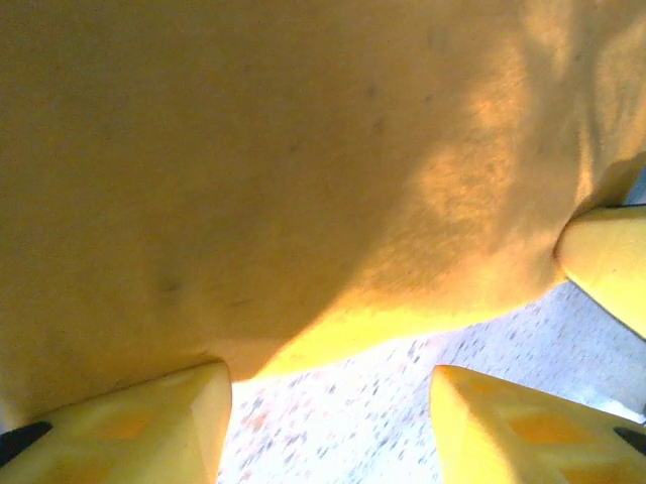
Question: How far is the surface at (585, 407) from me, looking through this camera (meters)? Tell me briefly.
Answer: Its depth is about 0.068 m.

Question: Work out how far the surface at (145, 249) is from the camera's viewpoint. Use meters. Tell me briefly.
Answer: Around 0.072 m.

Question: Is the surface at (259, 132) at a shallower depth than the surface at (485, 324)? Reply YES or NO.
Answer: YES.

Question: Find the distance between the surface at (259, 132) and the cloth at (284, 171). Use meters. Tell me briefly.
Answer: I'd say 0.009 m.

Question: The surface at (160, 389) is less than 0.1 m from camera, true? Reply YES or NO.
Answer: YES.

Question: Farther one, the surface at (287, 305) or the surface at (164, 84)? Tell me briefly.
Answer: That would be the surface at (287, 305).

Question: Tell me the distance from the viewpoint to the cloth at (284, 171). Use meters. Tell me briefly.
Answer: Roughly 0.079 m from the viewpoint.

